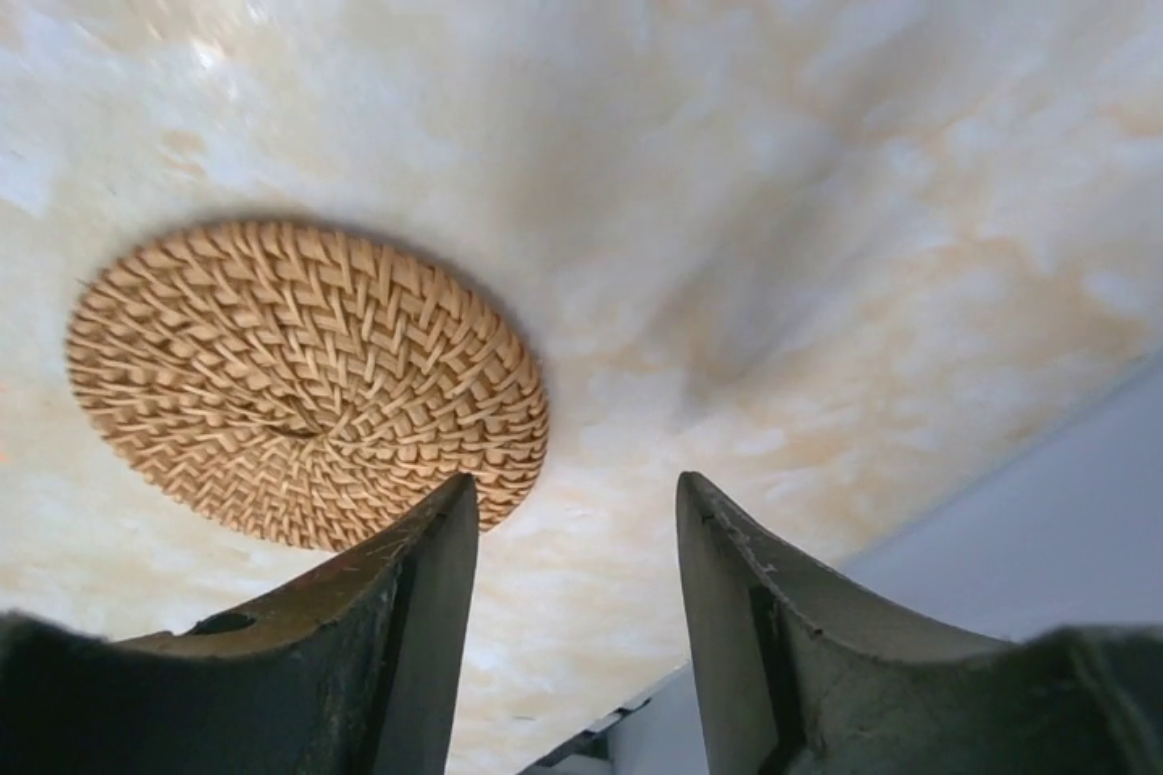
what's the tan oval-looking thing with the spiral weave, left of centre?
It looks like a woven rattan coaster or small mat.
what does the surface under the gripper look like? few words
marbled cream and grey, slightly glossy
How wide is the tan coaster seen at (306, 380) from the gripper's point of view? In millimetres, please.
Approximately 100 mm.
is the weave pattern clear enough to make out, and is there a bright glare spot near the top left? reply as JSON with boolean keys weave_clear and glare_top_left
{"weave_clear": true, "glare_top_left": true}
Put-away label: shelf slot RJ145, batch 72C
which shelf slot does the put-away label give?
slot RJ145
